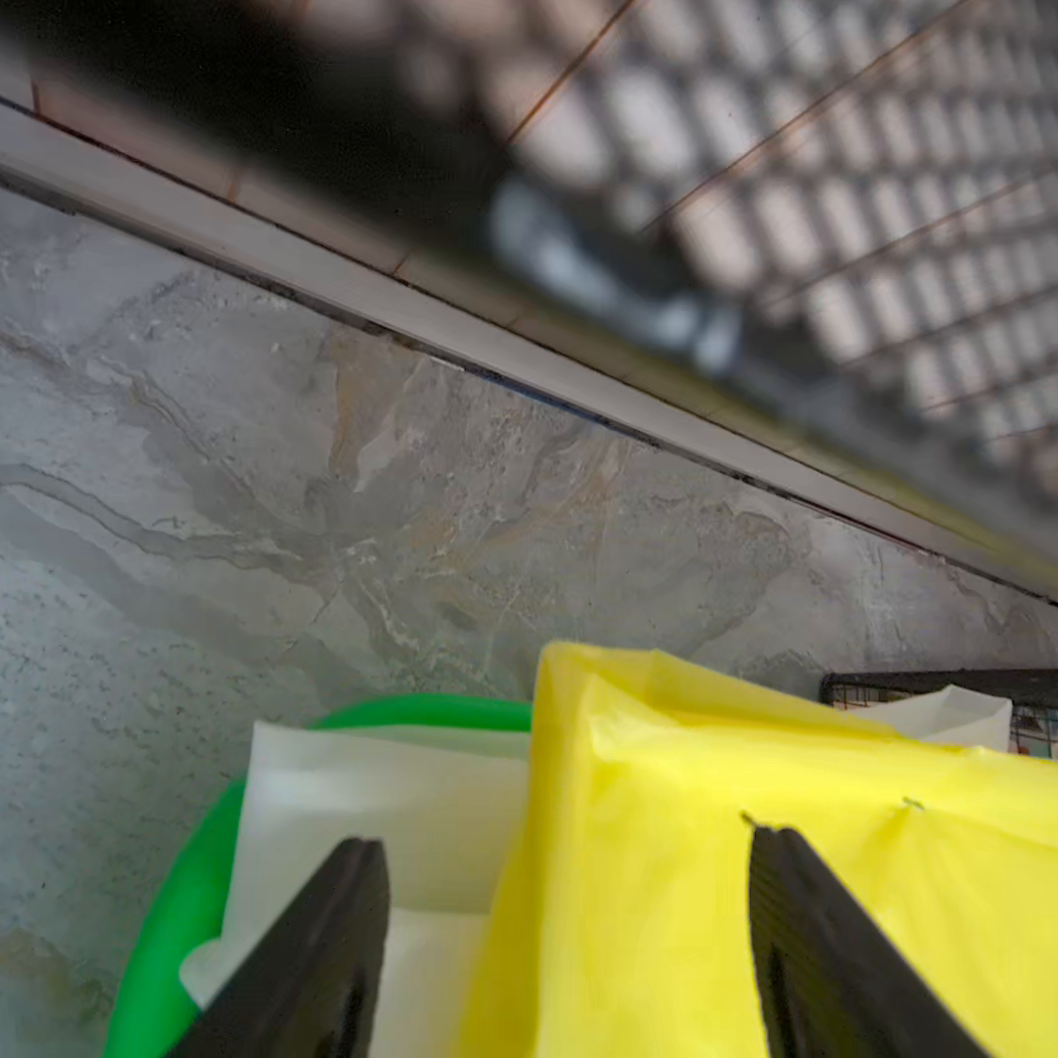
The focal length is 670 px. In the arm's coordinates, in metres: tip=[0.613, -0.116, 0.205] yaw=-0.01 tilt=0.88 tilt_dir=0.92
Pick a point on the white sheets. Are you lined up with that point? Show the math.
White sheets: pixel (375, 793)
Where the gripper would land, going straight down: (390, 761)
Offset right in the picture ≈ -0.004 m
Offset up in the picture ≈ -0.006 m
Picture right, in the arm's axes = (cos(yaw), sin(yaw)) = (cos(-0.01), sin(-0.01)) = (1.000, -0.010)
Picture up, in the arm's axes = (-sin(yaw), cos(yaw)) = (0.010, 1.000)
Move = offset right × picture right + offset up × picture up = -0.004 × (1.000, -0.010) + (-0.006) × (0.010, 1.000) = (-0.004, -0.006) m
Target = tip + move = (0.613, -0.116) + (-0.004, -0.006) = (0.609, -0.122) m
Length of the move = √((-0.004)² + (-0.006)²) = 0.007 m
Lined up (within 0.02 m)? 0.007 < 0.02, so yes
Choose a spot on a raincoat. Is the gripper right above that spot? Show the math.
Raincoat: pixel (964, 920)
Where the gripper would land, going straight down: (390, 761)
Offset right in the picture ≈ 0.164 m
Offset up in the picture ≈ -0.053 m
Picture right, in the arm's axes = (cos(yaw), sin(yaw)) = (cos(-0.01), sin(-0.01)) = (1.000, -0.010)
Picture up, in the arm's axes = (-sin(yaw), cos(yaw)) = (0.010, 1.000)
Move = offset right × picture right + offset up × picture up = 0.164 × (1.000, -0.010) + (-0.053) × (0.010, 1.000) = (0.163, -0.055) m
Target = tip + move = (0.613, -0.116) + (0.163, -0.055) = (0.776, -0.171) m
Length of the move = √(0.163² + (-0.055)²) = 0.172 m
Lined up (within 0.02 m)? 0.172 ≥ 0.02, so no
